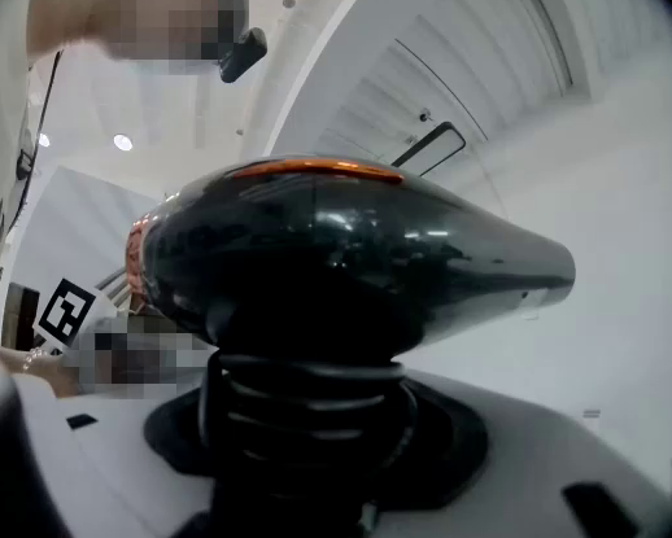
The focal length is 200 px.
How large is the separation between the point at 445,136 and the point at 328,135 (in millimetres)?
760

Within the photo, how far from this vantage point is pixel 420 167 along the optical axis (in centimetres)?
109.0

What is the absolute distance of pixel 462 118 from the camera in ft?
3.407

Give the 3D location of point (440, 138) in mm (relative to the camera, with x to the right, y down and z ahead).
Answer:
(562, -694, 871)

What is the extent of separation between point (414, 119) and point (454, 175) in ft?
1.951

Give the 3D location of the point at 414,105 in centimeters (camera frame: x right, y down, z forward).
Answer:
(51.0, -103.3, 99.6)

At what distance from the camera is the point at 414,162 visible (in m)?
1.054

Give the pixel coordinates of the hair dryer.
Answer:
[340, 253]

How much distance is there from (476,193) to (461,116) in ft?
1.852

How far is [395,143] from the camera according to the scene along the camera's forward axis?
4.234 ft

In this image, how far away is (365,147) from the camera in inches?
52.39

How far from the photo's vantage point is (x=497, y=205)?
3.667ft

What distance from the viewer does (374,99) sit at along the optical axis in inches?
38.26

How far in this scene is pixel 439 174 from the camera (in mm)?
1540
